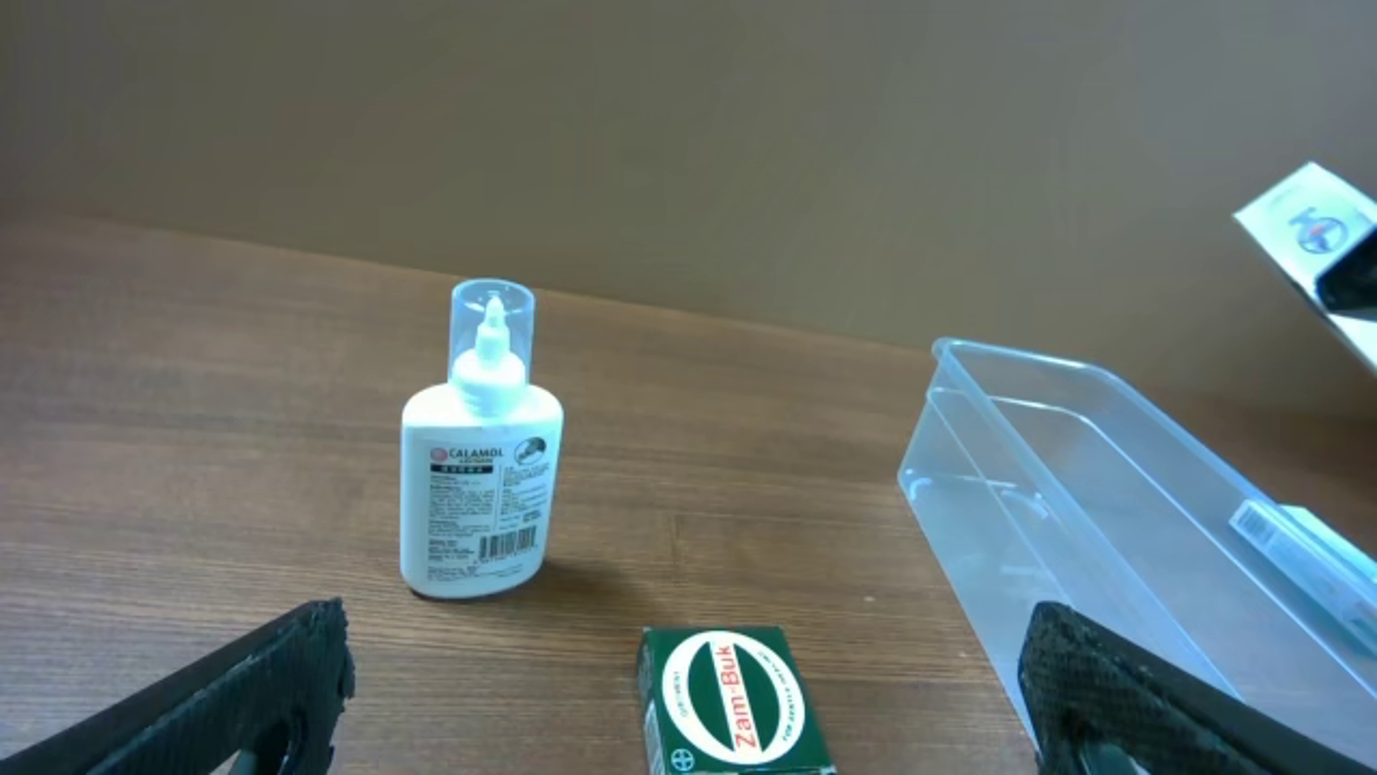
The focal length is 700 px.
[INFO] closer to viewer the container at <1188, 567> vs the bottle at <480, 420>: The bottle.
[INFO] real distance the bottle at <480, 420> to the green Zam-Buk box at <724, 698>: 139 millimetres.
[INFO] the bottle at <480, 420> measured width: 60 millimetres.
[INFO] lens-to-green Zam-Buk box at <724, 698> distance: 263 millimetres.
